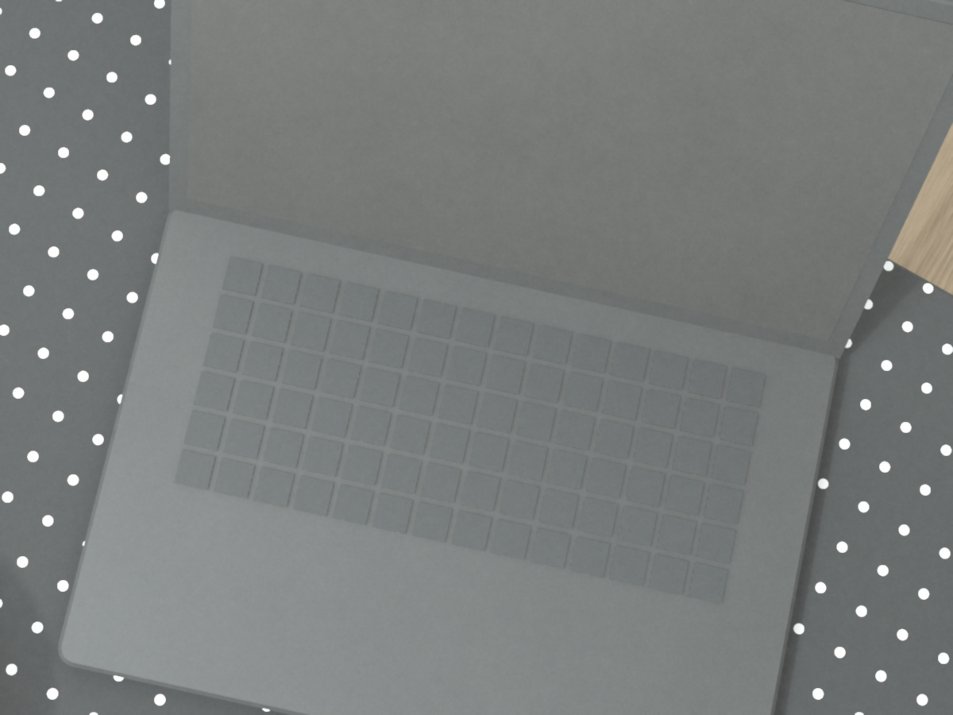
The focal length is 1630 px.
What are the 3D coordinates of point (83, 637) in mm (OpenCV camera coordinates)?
(-181, 129, 751)

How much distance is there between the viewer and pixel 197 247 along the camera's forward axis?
78.2 cm

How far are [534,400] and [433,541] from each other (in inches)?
3.24

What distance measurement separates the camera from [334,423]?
770mm

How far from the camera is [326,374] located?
2.538 ft

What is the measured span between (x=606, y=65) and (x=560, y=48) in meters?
0.021

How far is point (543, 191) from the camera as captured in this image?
73.8 cm

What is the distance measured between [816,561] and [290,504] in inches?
9.96

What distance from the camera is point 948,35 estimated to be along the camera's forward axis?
2.115 feet

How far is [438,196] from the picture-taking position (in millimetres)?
750

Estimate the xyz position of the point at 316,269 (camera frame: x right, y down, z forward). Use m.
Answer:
(-0.077, -0.042, 0.782)

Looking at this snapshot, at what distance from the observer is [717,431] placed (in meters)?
0.777

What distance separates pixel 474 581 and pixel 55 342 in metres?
0.232

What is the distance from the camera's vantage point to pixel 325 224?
2.541ft

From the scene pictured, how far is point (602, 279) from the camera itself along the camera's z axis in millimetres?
772

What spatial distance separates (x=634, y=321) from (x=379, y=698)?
0.706ft

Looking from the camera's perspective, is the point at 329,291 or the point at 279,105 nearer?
the point at 279,105

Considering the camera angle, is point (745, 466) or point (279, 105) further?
point (745, 466)

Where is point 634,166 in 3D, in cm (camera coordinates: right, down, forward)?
(7.0, -8.4, 71.9)

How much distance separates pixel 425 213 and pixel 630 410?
135 mm
